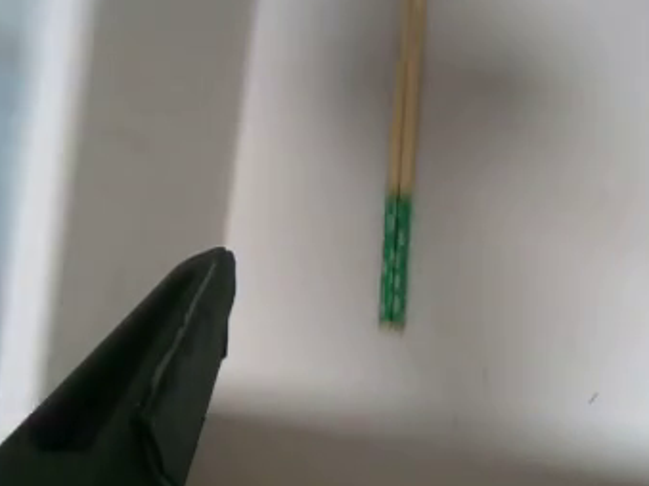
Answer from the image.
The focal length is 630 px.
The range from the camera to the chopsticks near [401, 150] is 0.354 m.
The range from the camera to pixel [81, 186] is 0.258 m.
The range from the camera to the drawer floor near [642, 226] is 0.316 m.
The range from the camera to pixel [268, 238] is 0.365 m.
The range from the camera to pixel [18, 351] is 0.248 m.
